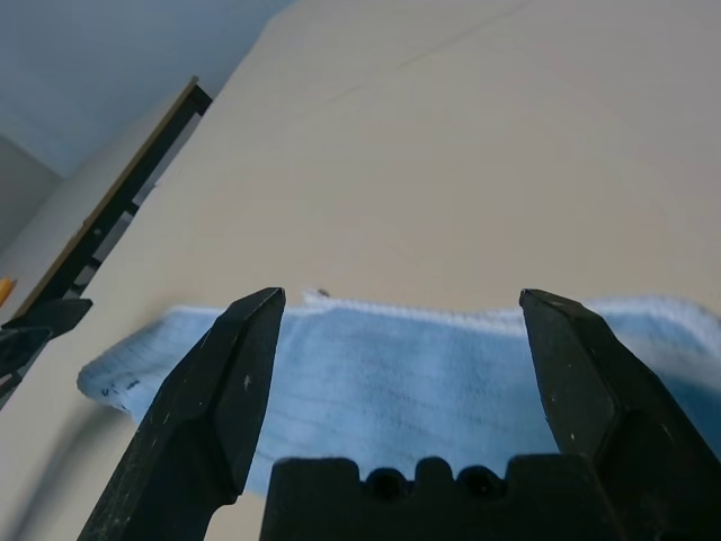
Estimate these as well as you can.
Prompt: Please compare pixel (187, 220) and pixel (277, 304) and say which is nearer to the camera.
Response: Pixel (277, 304), by the look of it.

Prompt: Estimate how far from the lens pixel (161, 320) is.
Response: Roughly 0.438 m.

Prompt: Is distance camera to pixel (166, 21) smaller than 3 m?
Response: Yes

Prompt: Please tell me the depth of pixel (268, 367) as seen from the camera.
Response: 0.111 m, roughly.

